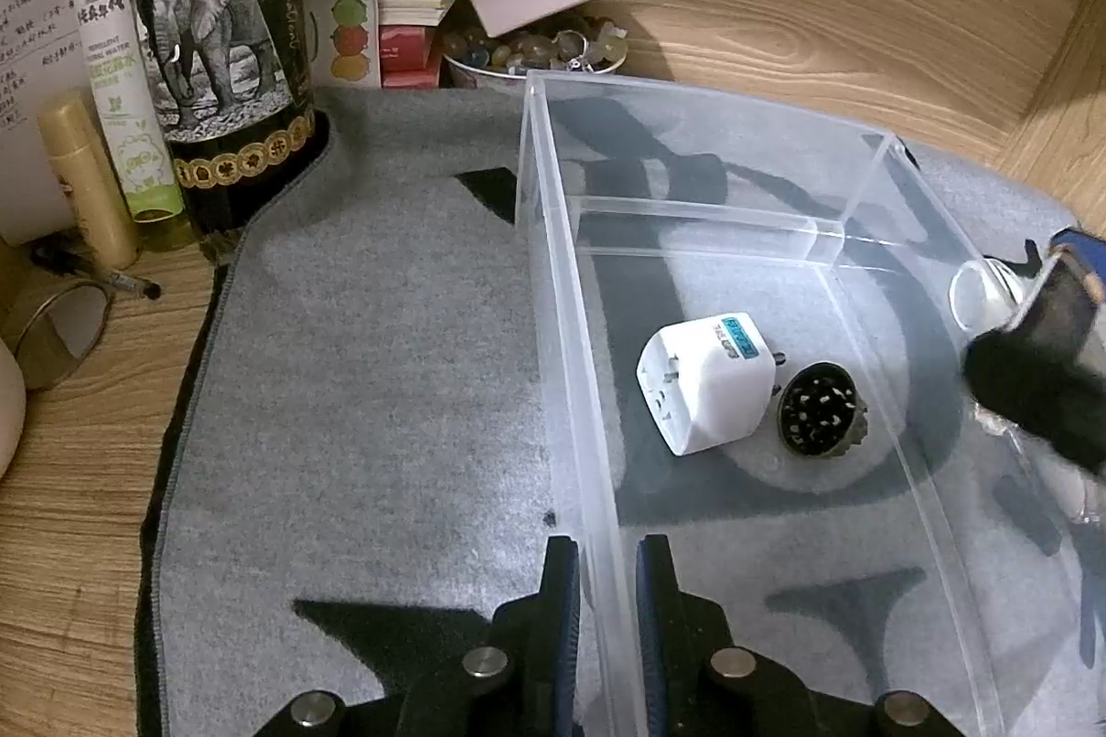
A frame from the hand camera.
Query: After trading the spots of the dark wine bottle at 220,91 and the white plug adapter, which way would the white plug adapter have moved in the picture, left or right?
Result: left
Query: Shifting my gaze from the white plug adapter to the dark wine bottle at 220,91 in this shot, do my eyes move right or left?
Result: left
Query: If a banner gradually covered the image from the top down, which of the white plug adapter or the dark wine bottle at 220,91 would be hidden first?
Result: the dark wine bottle
